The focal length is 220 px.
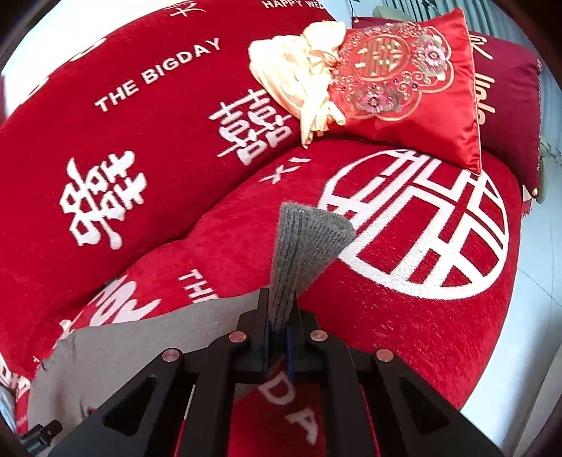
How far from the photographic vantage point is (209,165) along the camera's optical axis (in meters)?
0.390

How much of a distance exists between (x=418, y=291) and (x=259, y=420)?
0.186 meters

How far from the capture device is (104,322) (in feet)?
0.870

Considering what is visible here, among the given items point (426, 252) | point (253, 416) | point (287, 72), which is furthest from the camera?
point (287, 72)

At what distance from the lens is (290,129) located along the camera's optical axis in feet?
1.445

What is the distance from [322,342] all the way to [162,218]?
0.391m

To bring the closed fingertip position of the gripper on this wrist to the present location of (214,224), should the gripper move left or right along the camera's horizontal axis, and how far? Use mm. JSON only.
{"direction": "left", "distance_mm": 113}

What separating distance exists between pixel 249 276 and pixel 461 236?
0.855 feet

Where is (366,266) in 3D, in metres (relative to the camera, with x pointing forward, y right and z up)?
(0.202, 0.091, -0.026)

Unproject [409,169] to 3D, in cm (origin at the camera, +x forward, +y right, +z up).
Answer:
(27.7, 20.7, 10.9)

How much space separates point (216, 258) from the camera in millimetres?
321

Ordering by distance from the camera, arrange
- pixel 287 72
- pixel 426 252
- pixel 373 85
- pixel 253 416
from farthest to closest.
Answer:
pixel 287 72, pixel 373 85, pixel 426 252, pixel 253 416

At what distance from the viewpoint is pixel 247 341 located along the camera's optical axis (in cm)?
7.5

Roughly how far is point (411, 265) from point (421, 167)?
18.9cm

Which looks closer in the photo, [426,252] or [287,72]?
[426,252]

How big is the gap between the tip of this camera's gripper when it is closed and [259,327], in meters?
0.047

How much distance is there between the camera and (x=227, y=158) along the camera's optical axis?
40.1 cm

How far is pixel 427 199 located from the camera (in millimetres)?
225

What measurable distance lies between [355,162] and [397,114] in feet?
0.418

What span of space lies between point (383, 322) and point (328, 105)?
431 millimetres

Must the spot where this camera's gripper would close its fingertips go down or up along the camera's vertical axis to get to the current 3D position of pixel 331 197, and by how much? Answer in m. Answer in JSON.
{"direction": "up", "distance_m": 0.097}

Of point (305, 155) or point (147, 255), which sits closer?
point (147, 255)

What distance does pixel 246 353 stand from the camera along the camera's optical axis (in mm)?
72

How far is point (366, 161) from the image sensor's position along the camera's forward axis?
12.84 inches

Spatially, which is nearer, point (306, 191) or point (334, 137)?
point (306, 191)

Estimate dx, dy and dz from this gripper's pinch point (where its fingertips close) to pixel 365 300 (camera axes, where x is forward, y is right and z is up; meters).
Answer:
(0.051, 0.080, -0.018)

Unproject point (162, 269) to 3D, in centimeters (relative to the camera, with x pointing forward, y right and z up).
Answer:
(33.8, -19.8, -5.0)
